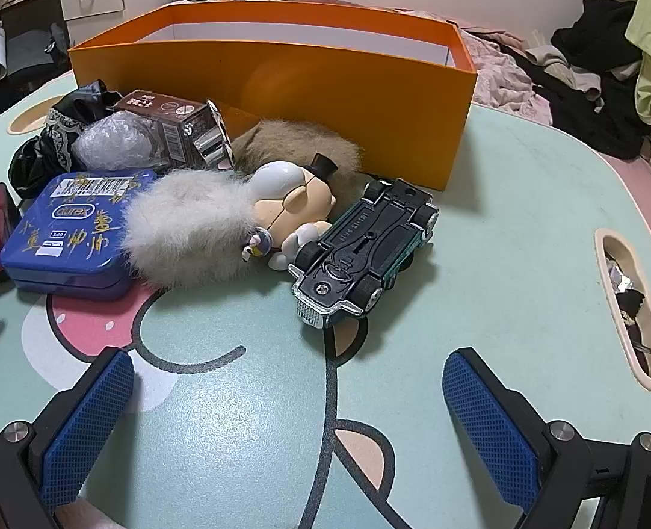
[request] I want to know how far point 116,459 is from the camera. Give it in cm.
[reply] 8.7
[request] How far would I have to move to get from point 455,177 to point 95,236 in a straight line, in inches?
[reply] 7.2
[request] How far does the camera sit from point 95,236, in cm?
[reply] 11.9
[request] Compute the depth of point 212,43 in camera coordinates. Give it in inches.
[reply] 5.9
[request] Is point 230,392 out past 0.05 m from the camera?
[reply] Yep.
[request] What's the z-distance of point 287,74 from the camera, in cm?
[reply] 15.7
